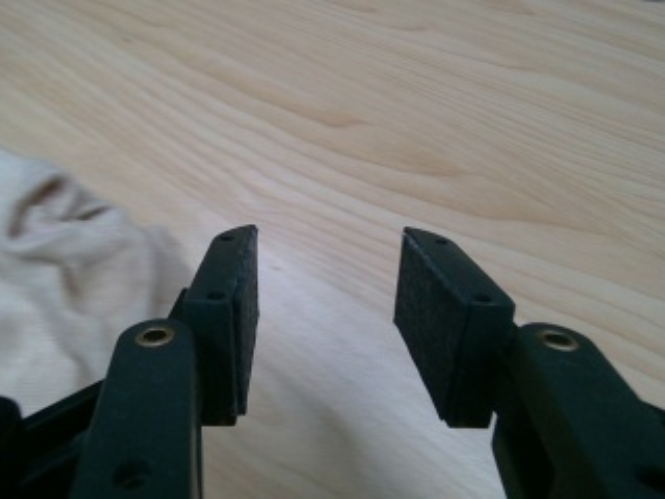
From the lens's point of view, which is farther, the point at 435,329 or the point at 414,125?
the point at 414,125

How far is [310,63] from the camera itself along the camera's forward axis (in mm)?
237

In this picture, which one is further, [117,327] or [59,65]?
[59,65]

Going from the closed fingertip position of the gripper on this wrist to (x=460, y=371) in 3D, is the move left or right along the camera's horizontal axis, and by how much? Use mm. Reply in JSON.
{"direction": "right", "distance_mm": 23}

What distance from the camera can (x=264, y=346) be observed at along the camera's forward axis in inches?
5.62

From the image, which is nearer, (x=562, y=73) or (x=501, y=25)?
(x=562, y=73)

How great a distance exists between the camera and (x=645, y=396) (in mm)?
151

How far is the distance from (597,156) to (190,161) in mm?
183

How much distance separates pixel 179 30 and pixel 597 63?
0.23m

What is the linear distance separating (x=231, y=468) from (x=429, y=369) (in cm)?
6.9

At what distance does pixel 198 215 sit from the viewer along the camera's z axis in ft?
0.56

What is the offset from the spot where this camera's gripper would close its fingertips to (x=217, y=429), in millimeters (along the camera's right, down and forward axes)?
(-32, 45, 14)

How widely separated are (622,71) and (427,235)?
0.23m

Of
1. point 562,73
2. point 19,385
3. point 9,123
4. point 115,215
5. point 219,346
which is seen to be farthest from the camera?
point 562,73

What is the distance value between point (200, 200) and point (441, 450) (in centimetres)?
12.1

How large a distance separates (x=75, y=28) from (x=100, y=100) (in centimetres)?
6.9

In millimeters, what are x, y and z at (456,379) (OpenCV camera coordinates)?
(21, 22, 78)

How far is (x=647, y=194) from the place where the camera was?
0.674 ft

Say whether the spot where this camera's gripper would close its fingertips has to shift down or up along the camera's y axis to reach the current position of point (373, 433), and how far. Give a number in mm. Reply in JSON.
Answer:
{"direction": "down", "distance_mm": 47}

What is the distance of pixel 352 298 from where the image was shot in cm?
15.7

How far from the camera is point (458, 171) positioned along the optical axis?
201mm

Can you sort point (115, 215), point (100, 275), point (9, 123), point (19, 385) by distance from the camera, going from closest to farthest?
point (19, 385) < point (100, 275) < point (115, 215) < point (9, 123)

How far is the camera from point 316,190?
7.28 inches

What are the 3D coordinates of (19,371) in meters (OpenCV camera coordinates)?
(-0.091, 0.036, 0.124)

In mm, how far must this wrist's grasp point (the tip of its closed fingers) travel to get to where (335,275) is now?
50

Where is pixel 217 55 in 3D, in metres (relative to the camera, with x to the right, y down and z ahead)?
(-0.061, -0.102, 0.233)

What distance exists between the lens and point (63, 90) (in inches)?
8.06
